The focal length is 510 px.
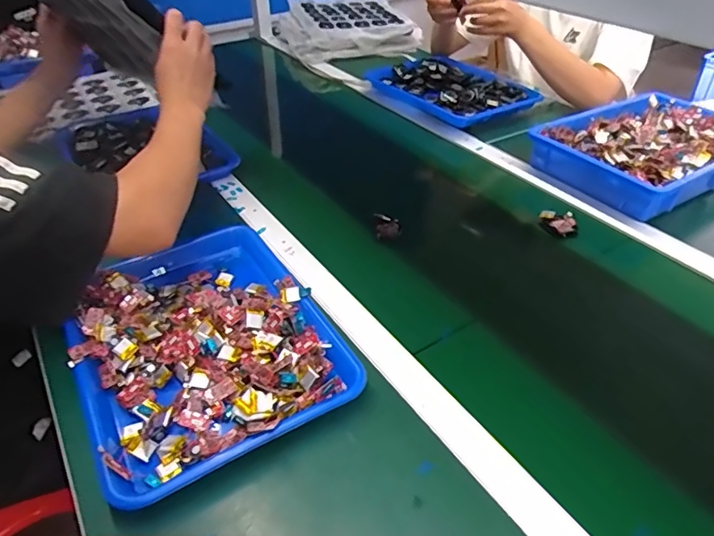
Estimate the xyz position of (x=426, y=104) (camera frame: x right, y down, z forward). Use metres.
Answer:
(0.138, -0.323, 1.015)

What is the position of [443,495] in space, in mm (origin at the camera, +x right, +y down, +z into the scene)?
(73, 192, 435)

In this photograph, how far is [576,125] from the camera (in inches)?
34.02

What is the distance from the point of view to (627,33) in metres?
1.00

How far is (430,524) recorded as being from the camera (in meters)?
0.42

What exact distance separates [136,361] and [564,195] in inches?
27.02

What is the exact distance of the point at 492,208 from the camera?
133.4cm

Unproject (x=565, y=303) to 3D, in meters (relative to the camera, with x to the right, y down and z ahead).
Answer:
(0.541, 0.091, 1.332)

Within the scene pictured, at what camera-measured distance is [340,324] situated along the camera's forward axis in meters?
0.58

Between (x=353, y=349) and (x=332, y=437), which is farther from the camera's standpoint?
(x=353, y=349)

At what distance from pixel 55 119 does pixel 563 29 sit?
3.465 feet

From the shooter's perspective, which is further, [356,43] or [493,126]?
[356,43]

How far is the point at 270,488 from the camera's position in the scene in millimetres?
440

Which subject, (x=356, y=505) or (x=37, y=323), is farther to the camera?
(x=37, y=323)

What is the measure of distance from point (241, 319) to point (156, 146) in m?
0.23

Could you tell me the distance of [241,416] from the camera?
484 mm

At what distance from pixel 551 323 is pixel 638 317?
0.663ft

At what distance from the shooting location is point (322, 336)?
0.55 metres

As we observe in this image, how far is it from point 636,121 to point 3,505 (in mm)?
1117

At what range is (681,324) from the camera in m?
1.22

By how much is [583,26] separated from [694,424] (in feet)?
2.95

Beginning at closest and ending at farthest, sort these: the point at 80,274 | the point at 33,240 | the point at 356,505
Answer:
the point at 356,505 → the point at 33,240 → the point at 80,274

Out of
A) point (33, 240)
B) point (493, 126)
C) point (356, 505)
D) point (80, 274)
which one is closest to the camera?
point (356, 505)
